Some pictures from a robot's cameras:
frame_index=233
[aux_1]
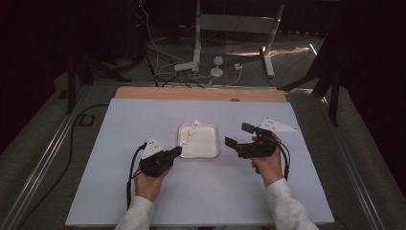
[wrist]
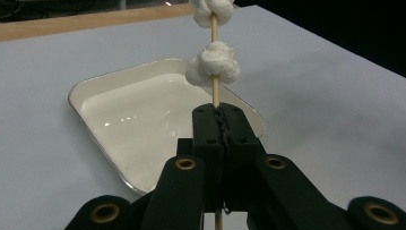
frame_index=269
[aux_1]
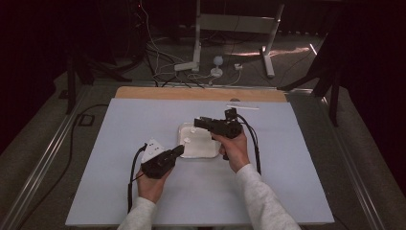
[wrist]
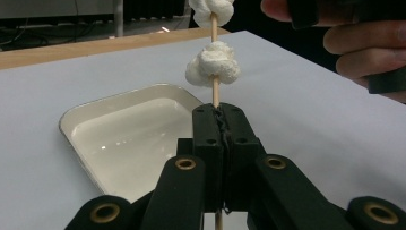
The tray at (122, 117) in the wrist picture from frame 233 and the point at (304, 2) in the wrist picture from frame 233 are 902mm apart.
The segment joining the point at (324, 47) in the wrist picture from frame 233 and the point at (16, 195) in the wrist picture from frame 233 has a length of 509mm.
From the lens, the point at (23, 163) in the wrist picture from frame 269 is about 204mm away.
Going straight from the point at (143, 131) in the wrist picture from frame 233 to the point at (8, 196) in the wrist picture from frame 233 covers 111mm.
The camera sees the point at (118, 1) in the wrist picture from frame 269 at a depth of 1599mm.
